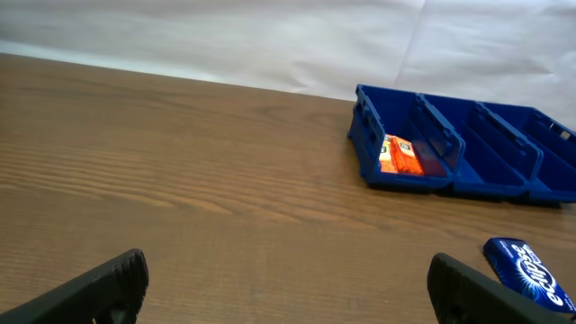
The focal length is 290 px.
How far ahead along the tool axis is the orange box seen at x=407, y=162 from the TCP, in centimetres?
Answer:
Close to 29.0 cm.
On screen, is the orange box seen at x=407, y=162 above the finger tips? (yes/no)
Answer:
Yes.
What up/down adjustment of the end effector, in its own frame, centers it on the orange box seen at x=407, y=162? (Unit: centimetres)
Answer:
For the arm to point straight at the orange box seen at x=407, y=162, its up/down shift in gripper coordinates is 10.1 cm down.
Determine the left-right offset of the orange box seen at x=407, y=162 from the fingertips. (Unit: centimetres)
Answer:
Roughly 15.0 cm to the right.
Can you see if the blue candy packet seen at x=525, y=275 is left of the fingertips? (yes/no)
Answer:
No.
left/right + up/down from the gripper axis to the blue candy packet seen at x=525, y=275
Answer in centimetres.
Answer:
Go 21.3 cm to the right and 13.5 cm down.
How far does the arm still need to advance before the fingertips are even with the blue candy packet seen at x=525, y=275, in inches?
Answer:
Roughly 5.2 in ahead of the tips.
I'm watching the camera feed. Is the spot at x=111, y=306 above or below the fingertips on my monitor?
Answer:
In the picture, the spot at x=111, y=306 is below the fingertips.
